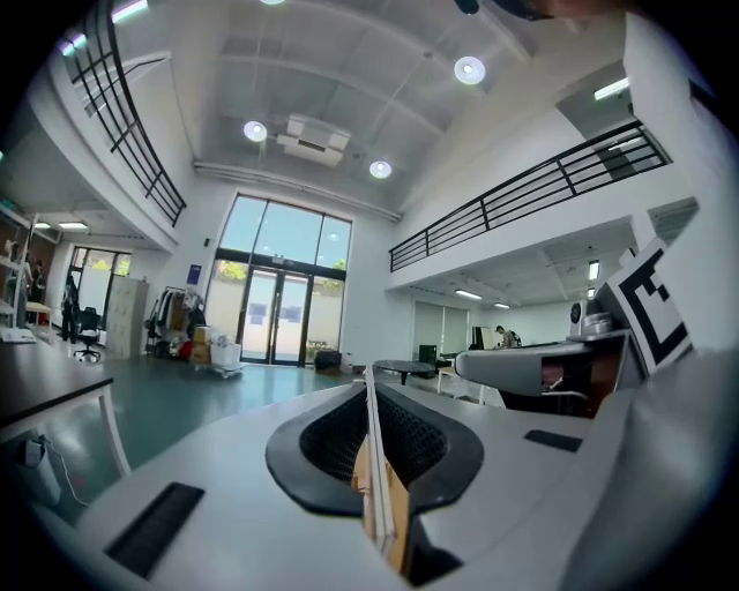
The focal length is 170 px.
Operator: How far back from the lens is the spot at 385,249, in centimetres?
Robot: 506.1 cm
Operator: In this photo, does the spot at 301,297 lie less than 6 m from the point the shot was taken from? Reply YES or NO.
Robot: YES
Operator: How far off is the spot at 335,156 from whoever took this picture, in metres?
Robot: 3.309 m
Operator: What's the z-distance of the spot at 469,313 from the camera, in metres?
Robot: 6.545 m
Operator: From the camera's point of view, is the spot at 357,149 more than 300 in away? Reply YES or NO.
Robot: NO
